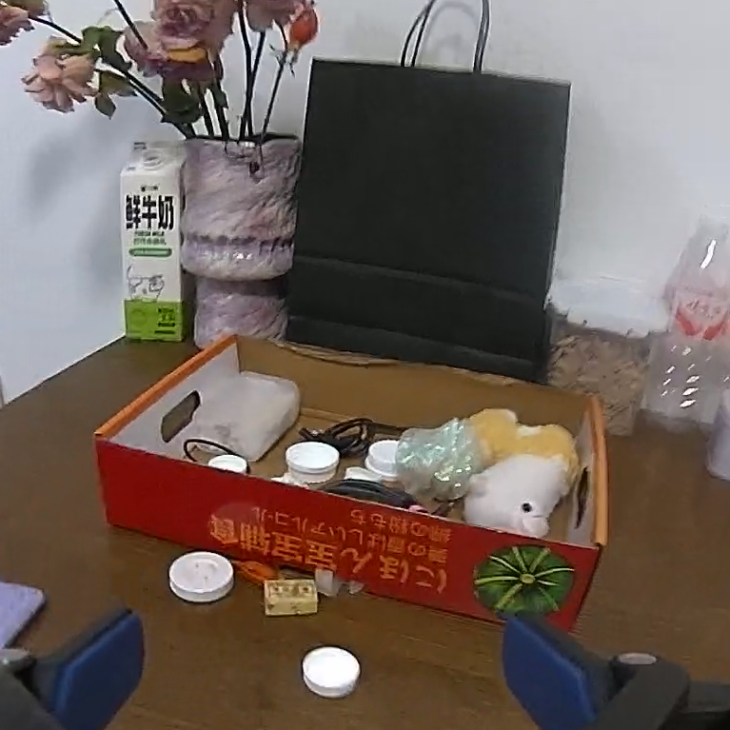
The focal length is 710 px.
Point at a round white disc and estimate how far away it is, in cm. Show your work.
Pixel: (198, 579)
Opposite edges: (167, 577), (234, 577)
Span in pixels = 234 − 167 = 67 px
True span ≈ 4.2 cm
Depth = focal length × true span / span in pixels = 710 × 4.2 / 67 = 44.5 cm
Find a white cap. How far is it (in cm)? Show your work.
Pixel: (329, 669)
Opposite edges: (301, 672), (361, 672)
Span in pixels = 361 − 301 = 60 px
True span ≈ 3.2 cm
Depth = focal length × true span / span in pixels = 710 × 3.2 / 60 = 37.9 cm
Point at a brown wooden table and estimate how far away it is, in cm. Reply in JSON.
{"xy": [420, 728], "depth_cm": 34.8}
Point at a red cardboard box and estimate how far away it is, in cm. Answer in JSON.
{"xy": [325, 522], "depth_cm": 42.1}
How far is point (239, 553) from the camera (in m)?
0.459
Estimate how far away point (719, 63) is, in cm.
54.1
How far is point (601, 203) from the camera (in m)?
0.657
